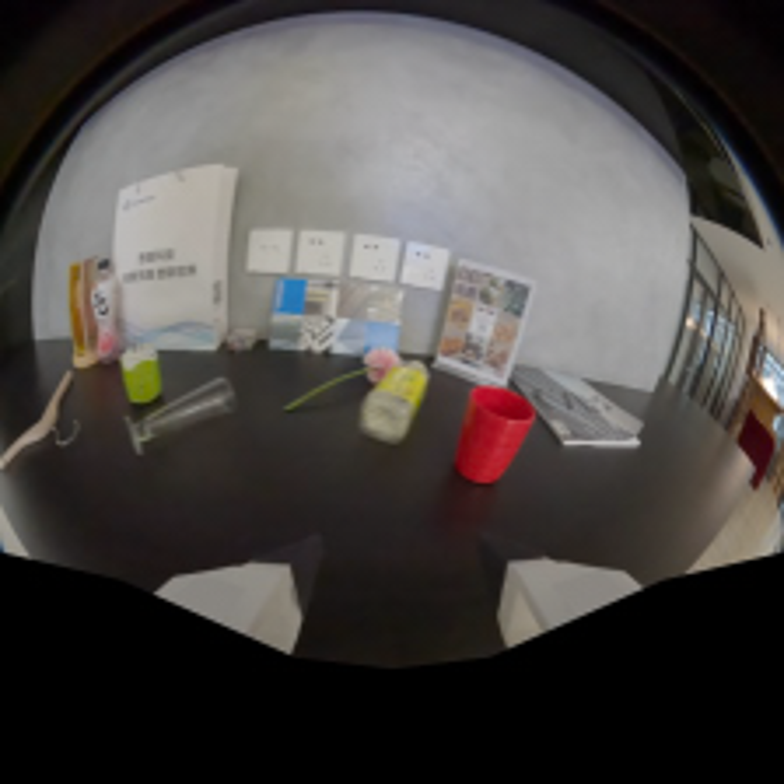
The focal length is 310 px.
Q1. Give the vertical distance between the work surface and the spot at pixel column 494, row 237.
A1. About 0.276 m

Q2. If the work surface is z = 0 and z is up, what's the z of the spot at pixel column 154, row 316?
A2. About 0.070 m

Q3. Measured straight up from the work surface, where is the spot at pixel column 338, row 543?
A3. About 0.000 m

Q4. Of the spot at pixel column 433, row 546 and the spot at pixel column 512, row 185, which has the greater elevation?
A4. The spot at pixel column 512, row 185

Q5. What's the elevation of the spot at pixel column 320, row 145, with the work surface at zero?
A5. About 0.409 m

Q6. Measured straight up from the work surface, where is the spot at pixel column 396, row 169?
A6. About 0.370 m

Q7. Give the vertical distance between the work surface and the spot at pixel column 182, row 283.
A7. About 0.134 m

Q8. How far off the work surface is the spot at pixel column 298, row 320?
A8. About 0.056 m

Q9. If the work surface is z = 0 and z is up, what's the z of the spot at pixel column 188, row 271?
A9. About 0.156 m

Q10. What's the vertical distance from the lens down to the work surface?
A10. About 0.221 m

